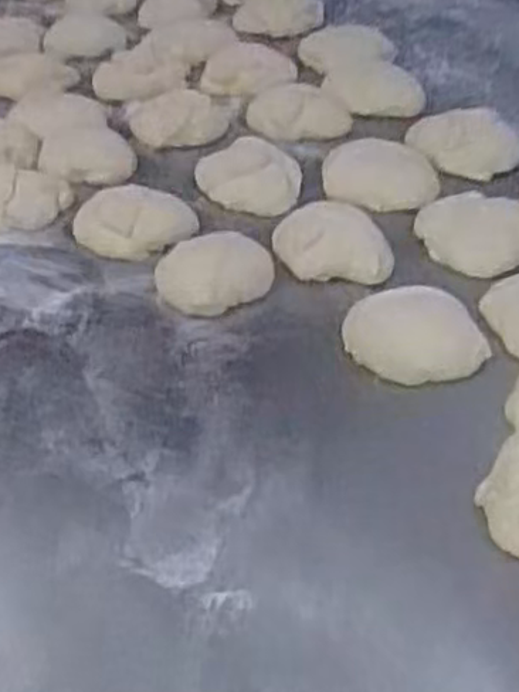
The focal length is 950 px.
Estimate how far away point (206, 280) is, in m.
0.922
